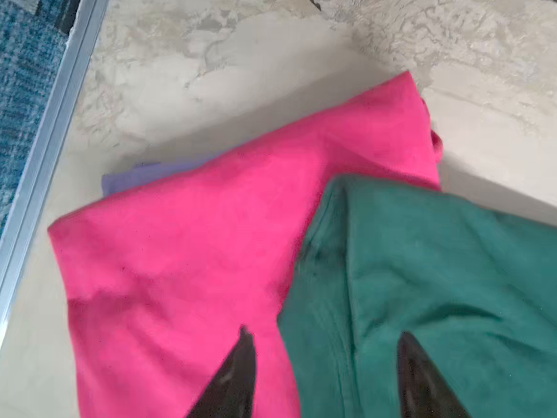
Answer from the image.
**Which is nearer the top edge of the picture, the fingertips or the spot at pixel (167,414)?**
The fingertips

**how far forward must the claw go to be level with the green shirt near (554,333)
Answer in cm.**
7.4 cm

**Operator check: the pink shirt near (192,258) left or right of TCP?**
Left

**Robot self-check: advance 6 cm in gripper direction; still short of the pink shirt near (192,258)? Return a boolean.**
True

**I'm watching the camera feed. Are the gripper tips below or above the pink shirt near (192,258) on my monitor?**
Below

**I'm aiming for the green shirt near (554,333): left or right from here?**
Right

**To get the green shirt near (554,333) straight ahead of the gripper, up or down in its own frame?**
Down

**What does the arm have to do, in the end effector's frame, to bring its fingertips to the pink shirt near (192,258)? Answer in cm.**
7.6 cm left, then 4.2 cm down, then 8.4 cm forward

